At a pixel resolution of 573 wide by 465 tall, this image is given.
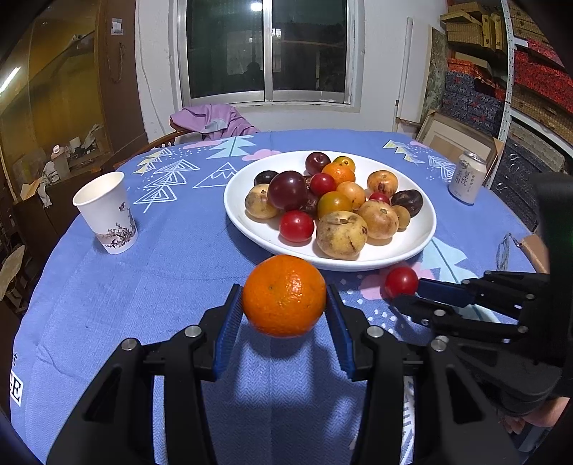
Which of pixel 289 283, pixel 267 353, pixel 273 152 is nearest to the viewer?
pixel 289 283

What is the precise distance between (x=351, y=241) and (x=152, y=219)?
0.259 metres

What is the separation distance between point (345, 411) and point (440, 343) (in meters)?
0.092

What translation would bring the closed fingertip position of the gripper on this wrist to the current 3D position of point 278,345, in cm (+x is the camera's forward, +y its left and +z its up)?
(1.9, 0.3, -4.7)

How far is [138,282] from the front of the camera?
0.610 ft

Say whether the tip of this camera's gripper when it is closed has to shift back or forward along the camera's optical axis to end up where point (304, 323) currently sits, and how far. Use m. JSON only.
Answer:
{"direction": "back", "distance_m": 0.030}

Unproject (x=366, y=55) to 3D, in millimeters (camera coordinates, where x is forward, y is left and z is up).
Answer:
(959, -528, 1138)

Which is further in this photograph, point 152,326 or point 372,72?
point 372,72

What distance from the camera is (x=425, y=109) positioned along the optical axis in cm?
115.4

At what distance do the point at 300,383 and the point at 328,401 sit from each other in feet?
0.079

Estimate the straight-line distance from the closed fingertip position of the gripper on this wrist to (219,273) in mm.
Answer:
92

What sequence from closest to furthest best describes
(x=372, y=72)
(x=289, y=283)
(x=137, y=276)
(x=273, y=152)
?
(x=289, y=283), (x=137, y=276), (x=273, y=152), (x=372, y=72)

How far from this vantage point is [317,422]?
0.340 ft

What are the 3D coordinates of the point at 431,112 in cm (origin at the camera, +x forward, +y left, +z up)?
(110.3, -103.9, 87.0)

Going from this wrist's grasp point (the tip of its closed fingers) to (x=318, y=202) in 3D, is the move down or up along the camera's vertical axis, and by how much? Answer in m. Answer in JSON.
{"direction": "up", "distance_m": 0.070}

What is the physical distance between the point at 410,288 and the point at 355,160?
0.795 feet

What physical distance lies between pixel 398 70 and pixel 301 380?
1668 mm

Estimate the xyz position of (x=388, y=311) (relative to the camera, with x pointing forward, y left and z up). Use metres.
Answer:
(0.167, -0.091, -0.066)

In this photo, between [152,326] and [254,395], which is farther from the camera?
[152,326]

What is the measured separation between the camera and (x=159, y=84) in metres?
0.930

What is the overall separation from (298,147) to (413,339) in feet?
1.356

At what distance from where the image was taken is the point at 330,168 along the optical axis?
276mm

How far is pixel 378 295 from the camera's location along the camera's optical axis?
18.0cm

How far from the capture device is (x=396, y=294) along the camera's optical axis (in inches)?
6.50

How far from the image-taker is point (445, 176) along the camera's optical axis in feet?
1.282

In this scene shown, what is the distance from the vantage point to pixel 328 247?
7.28 inches
